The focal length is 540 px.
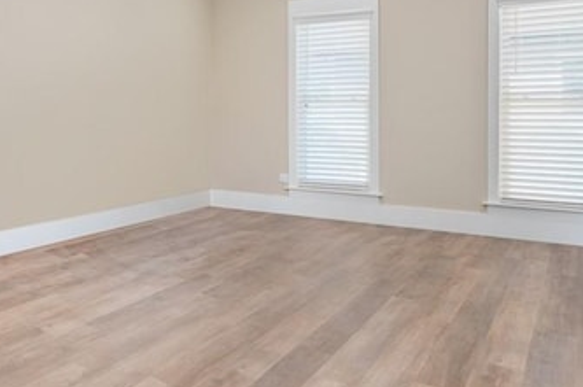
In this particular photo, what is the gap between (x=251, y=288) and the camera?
3414 mm

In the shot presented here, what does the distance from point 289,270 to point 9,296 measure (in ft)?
5.87

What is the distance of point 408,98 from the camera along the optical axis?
17.3 ft

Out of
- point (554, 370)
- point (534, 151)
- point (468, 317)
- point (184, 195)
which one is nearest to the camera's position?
point (554, 370)

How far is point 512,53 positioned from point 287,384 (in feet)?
12.3

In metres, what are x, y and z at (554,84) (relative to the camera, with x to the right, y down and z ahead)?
(2.11, -0.91, 4.76)

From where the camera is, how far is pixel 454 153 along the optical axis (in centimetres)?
516

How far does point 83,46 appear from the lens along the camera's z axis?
4.41 meters

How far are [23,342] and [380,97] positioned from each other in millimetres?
3923

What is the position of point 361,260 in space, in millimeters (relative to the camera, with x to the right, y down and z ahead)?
(479, 461, 4149)

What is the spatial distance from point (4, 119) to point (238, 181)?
9.39ft

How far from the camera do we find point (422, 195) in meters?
5.32

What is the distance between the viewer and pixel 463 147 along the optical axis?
513 centimetres

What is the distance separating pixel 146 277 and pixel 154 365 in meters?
1.25

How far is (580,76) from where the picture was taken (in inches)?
184

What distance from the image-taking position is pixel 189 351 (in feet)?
8.18

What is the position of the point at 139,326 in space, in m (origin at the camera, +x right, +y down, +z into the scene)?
(-0.77, 0.66, 2.73)

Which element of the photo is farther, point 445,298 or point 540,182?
point 540,182

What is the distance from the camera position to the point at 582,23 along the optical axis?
15.3ft

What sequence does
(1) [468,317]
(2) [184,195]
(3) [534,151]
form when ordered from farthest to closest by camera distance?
(2) [184,195], (3) [534,151], (1) [468,317]

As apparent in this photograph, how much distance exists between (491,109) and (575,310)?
2.15 m

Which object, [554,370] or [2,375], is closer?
[2,375]

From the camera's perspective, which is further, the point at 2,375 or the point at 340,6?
the point at 340,6
